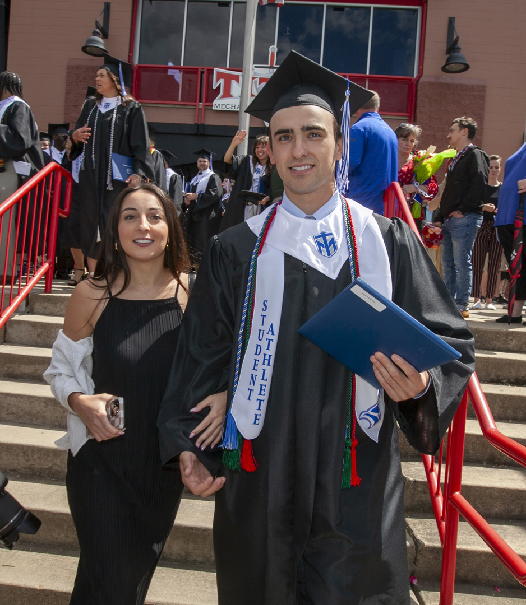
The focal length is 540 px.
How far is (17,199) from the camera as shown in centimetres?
434

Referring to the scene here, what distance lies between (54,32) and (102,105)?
9.83 metres

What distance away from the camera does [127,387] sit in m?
2.00

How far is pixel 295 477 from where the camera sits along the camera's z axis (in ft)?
5.30

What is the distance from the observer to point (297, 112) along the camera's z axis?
71.7 inches

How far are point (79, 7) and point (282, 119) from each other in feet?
44.9

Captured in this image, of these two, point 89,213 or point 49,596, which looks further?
point 89,213

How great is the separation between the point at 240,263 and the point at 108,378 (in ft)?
2.27

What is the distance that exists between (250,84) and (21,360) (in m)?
5.71

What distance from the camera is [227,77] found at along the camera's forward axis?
13312mm

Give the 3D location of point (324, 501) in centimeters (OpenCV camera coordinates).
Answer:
(18, 59, 158)

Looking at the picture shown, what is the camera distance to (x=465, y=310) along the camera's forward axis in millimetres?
5160

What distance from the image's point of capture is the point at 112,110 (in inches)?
201

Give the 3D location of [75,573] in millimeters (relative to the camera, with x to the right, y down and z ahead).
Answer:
(-976, 1413, 2791)

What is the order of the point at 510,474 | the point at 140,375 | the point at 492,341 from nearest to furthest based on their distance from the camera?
the point at 140,375 < the point at 510,474 < the point at 492,341

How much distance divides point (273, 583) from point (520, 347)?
11.5ft

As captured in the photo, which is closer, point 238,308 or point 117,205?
point 238,308

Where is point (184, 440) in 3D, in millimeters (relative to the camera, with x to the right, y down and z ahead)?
(-246, 435, 1688)

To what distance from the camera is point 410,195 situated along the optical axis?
5746 mm

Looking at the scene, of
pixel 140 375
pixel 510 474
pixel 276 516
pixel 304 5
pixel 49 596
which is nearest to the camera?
pixel 276 516

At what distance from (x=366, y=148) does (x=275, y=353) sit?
324cm

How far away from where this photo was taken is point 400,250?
1.73m

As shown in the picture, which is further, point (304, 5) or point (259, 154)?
point (304, 5)
